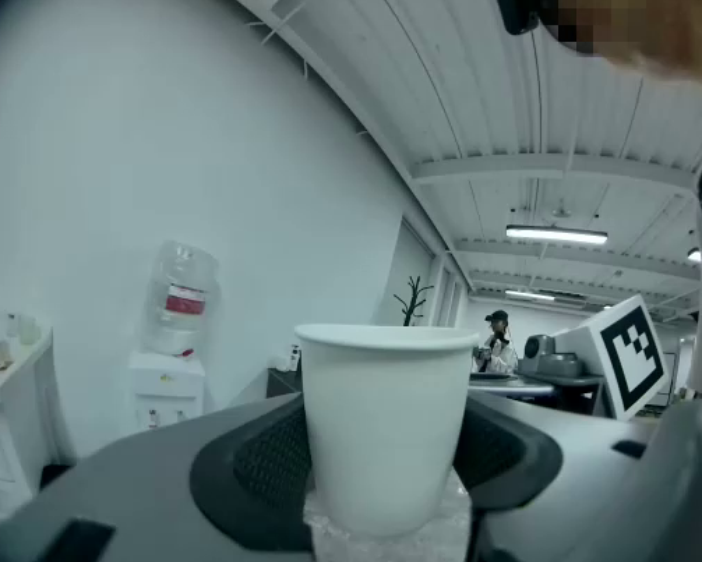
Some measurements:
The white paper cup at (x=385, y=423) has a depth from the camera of 0.05 m.
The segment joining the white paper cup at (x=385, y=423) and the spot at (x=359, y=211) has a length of 1.87 m.
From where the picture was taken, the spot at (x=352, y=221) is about 1.75 m away.
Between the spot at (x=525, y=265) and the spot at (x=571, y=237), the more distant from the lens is the spot at (x=525, y=265).
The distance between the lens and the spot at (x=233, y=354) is 1.12 m.
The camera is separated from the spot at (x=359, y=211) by 1.80 m.
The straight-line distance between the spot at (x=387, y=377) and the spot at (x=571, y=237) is 2.91 m.
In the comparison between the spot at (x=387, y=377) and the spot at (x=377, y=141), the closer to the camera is the spot at (x=387, y=377).
